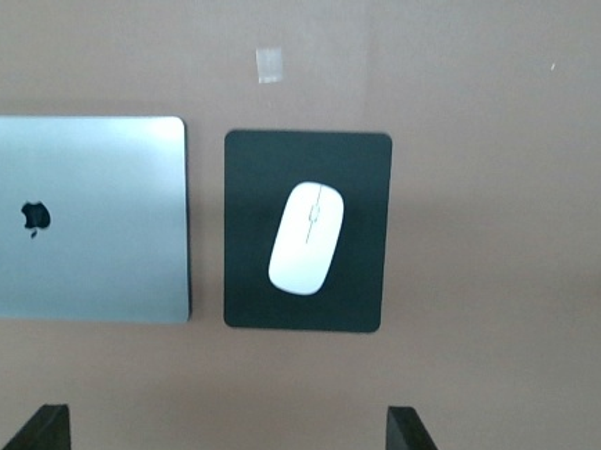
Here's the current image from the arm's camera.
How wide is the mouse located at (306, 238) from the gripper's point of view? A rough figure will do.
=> 2 inches
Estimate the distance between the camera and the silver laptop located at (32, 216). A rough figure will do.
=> 22 inches
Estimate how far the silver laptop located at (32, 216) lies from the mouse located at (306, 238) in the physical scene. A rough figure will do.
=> 11 inches
